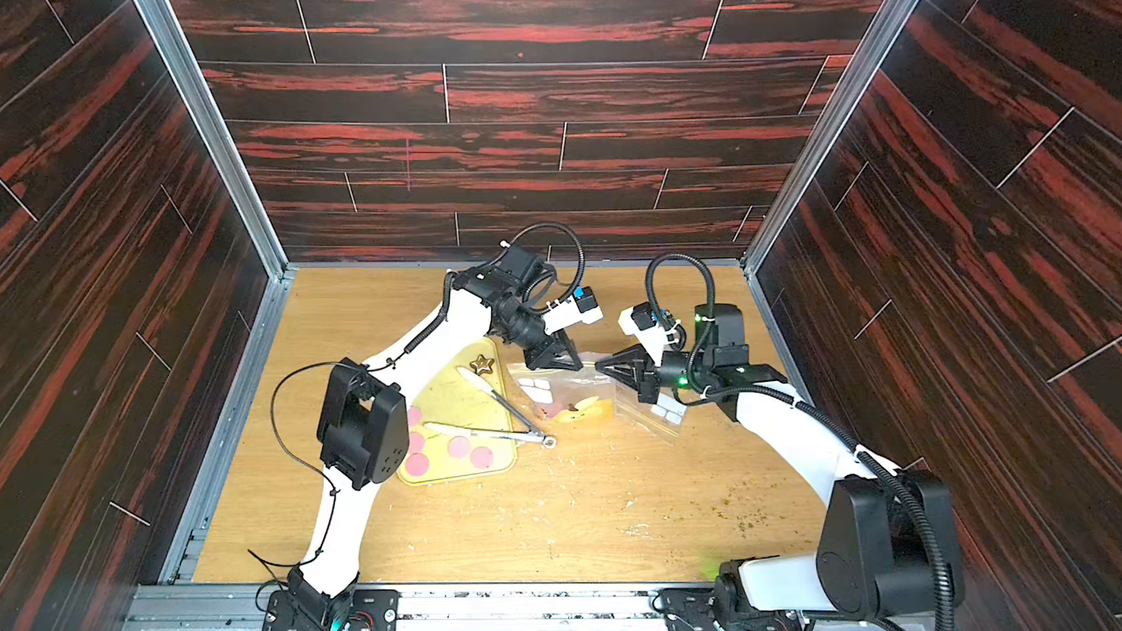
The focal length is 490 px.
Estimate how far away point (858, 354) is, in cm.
89.3
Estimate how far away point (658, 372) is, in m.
0.74
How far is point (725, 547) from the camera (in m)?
0.82
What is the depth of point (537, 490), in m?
0.88
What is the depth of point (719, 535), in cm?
83.3
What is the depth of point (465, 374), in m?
0.99
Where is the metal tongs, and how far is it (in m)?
(529, 434), 0.911 m
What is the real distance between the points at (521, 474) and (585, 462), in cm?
12.1
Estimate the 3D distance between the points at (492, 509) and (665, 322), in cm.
43.6
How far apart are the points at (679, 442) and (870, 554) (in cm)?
51.2
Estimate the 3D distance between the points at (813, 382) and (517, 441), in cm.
63.1
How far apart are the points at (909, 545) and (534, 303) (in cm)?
48.5
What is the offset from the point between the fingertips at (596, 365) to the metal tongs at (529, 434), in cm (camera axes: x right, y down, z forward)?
-10.4, 13.7, 9.4
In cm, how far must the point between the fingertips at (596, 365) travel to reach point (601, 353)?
3.0
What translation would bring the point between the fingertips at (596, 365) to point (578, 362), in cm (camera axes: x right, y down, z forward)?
-3.2, -0.6, -1.3
